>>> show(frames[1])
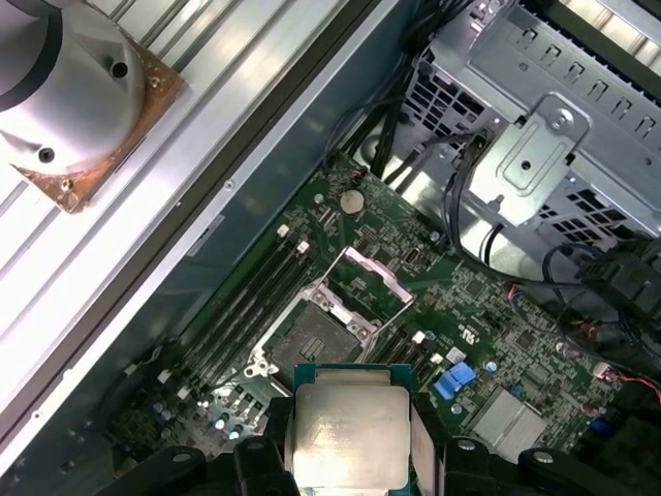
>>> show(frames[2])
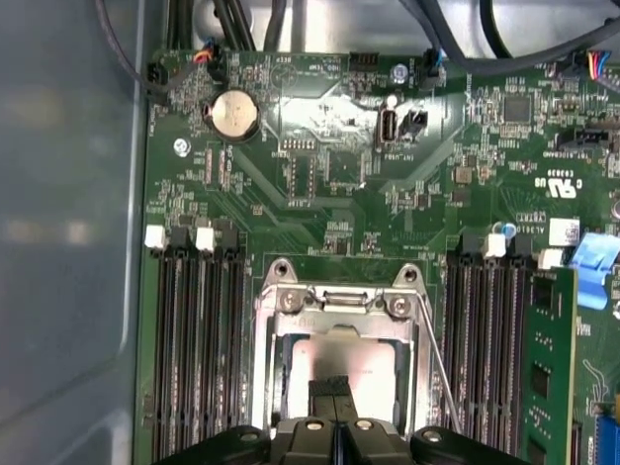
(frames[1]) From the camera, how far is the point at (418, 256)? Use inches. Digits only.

13.3

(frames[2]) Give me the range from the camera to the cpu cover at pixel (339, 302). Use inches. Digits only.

6.5

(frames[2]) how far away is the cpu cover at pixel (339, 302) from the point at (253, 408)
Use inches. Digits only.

2.4

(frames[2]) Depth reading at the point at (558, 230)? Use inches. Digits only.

6.7

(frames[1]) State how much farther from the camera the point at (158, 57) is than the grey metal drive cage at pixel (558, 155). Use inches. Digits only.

4.5

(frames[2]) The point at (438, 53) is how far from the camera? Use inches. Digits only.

5.9

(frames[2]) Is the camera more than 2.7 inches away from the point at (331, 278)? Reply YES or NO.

YES

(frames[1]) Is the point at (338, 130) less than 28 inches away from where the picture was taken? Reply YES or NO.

YES

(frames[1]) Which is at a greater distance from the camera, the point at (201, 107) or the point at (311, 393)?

point at (201, 107)

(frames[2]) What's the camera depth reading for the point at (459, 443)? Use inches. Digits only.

3.9

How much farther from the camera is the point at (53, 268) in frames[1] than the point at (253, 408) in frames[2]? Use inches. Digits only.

7.6

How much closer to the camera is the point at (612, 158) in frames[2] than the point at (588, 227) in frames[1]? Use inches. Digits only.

5.4

